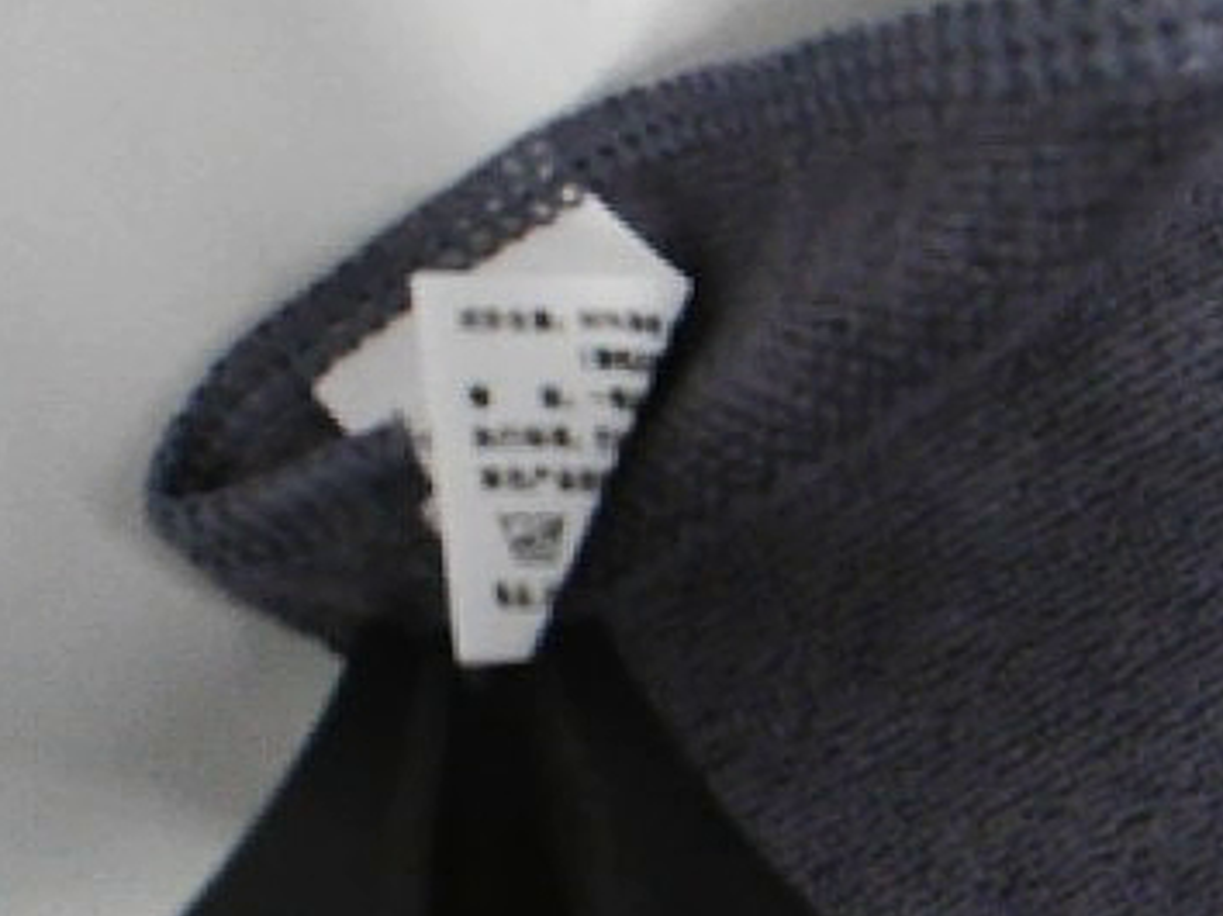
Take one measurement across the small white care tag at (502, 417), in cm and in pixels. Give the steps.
Physical size ≈ 2.0 cm
Edge pixels: (352, 351), (614, 467)
Apparent size = √((614 - 352)² + (467 - 351)²) = 287 px
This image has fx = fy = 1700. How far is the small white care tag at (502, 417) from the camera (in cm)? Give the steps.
Distance from the camera = focal length × physical size / apparent size = 1700 × 2.0 / 287 = 11.8 cm
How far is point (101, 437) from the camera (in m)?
0.117
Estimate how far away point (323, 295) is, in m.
0.119
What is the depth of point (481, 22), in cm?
12.1
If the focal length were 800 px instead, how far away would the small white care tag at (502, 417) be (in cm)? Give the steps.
Distance from the camera = focal length × physical size / apparent size = 800 × 2.0 / 287 = 5.6 cm
